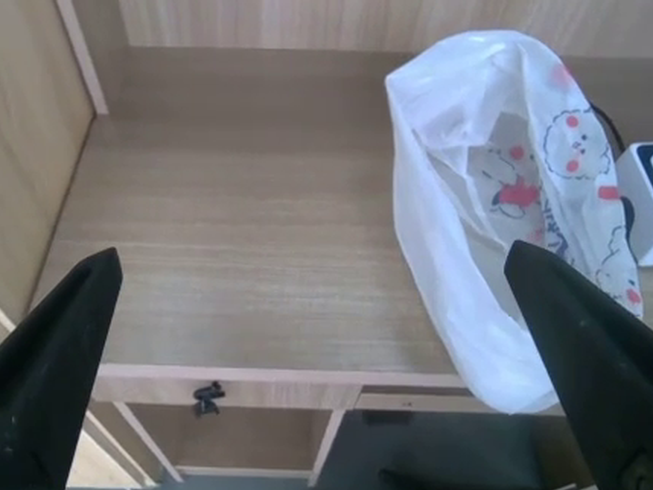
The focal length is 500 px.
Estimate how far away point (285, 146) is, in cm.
56.1
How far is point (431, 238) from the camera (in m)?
0.391
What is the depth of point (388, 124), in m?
0.583
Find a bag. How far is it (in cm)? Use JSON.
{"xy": [503, 159], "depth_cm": 53.9}
